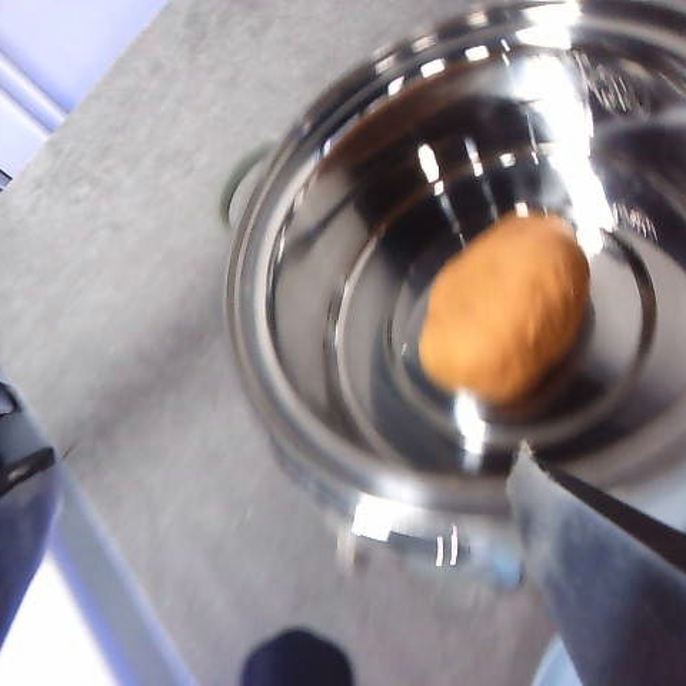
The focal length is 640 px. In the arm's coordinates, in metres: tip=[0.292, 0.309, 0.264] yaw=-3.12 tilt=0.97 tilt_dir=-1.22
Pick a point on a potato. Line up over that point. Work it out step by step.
Potato: pixel (508, 307)
Going straight down, the gripper lands at: (485, 616)
Offset right in the image ≈ 0.043 m
Offset up in the image ≈ 0.107 m
Image right, in the arm's axes = (cos(yaw), sin(yaw)) = (cos(-3.12), sin(-3.12)) = (-1.000, -0.022)
Image up, in the arm's axes = (-sin(yaw), cos(yaw)) = (0.022, -1.000)
Move = offset right · image right + offset up · image up = 0.043 · (-1.000, -0.022) + 0.107 · (0.022, -1.000) = (-0.041, -0.108) m
Goal = tip + move = (0.292, 0.309) + (-0.041, -0.108) = (0.251, 0.201) m
Distance to move = √((-0.041)² + (-0.108)²) = 0.116 m
Lined up before moving (within 0.02 m)? 0.116 ≥ 0.02, so no
